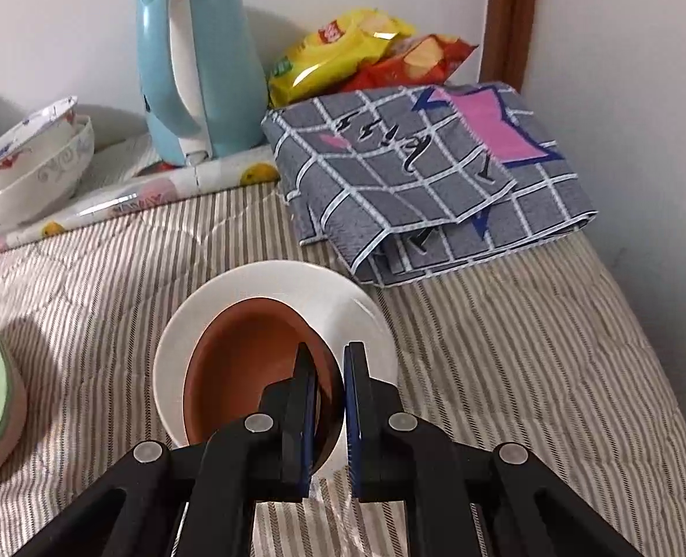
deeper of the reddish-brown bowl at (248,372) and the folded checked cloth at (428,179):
The folded checked cloth
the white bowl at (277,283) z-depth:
0.202 m
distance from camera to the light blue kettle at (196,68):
0.268 m
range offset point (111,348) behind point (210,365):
0.104 m
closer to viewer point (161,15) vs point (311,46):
Point (161,15)
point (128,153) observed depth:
0.398 m
